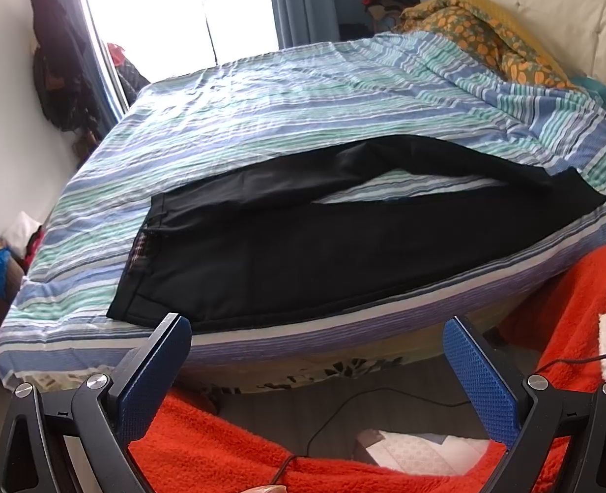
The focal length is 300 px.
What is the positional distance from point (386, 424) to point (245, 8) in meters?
3.200

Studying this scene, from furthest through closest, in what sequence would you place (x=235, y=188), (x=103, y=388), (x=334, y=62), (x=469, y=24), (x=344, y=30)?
(x=344, y=30) → (x=334, y=62) → (x=469, y=24) → (x=235, y=188) → (x=103, y=388)

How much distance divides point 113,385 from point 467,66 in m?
1.243

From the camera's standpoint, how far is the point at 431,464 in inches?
8.92

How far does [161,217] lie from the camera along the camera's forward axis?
567mm

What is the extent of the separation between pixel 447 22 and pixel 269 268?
1.307 meters

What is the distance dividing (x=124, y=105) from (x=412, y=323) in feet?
9.996

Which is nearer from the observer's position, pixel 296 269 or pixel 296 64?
pixel 296 269

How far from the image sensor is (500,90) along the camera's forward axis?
70.9cm

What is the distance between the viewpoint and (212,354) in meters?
0.387

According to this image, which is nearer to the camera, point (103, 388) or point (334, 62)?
point (103, 388)

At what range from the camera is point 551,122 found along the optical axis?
54.3 cm

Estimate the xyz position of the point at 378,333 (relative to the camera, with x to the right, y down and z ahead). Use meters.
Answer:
(0.102, 0.120, 0.393)

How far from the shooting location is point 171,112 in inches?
42.38

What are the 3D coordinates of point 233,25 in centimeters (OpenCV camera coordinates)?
(-70.2, -212.6, 230.4)

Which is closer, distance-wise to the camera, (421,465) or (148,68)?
(421,465)

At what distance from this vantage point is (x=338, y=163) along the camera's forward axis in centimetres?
60.3

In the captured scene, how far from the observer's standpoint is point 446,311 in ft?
1.285

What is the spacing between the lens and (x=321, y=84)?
3.471ft

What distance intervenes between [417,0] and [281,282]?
269.2 centimetres

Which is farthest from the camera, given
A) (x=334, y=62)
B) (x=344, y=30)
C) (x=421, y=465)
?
(x=344, y=30)

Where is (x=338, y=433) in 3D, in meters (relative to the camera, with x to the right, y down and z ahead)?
(0.084, 0.467, 0.646)

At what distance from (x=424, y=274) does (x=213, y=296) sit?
0.982 feet
